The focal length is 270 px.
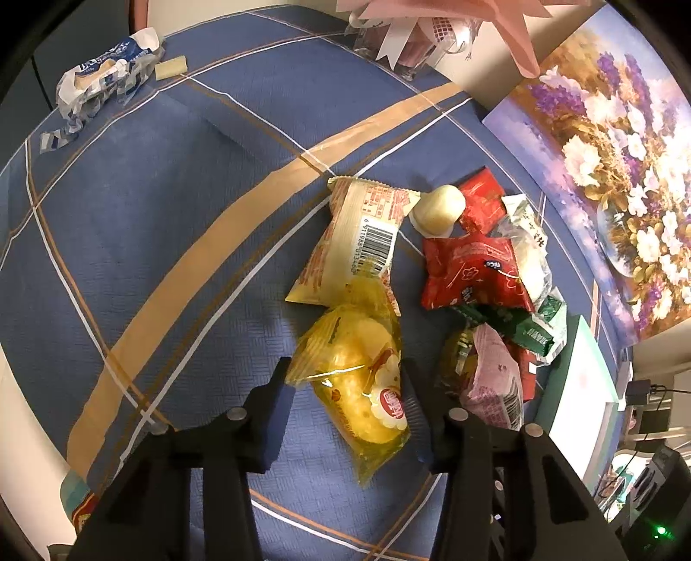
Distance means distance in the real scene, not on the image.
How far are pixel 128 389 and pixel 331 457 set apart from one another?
0.137m

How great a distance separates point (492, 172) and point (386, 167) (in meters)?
0.167

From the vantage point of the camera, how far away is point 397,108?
0.811ft

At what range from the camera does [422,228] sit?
208 mm

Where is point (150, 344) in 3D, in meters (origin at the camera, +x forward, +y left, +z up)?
(0.129, 0.119, -0.029)

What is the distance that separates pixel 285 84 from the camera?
0.208m

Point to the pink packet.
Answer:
(492, 380)

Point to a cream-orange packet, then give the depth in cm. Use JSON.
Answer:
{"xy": [350, 237], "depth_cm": 14.4}

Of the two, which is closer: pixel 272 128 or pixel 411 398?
pixel 411 398

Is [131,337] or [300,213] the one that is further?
[300,213]

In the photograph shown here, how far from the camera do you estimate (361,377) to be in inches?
4.46

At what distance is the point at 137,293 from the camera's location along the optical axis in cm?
13.2

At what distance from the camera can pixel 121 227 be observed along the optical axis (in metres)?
0.135

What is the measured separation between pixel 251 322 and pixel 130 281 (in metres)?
0.091

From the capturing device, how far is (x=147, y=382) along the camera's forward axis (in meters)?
0.123

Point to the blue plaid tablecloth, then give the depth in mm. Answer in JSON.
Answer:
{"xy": [172, 216], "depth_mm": 149}

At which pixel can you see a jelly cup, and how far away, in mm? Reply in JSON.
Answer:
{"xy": [438, 207], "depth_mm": 189}

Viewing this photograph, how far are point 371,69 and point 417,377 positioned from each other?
0.376 metres

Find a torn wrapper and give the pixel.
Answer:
(103, 74)

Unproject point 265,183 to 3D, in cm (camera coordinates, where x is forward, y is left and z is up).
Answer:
(17.6, 5.8, 8.3)

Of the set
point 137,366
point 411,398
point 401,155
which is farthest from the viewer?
point 401,155

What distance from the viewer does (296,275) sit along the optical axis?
16.8 cm
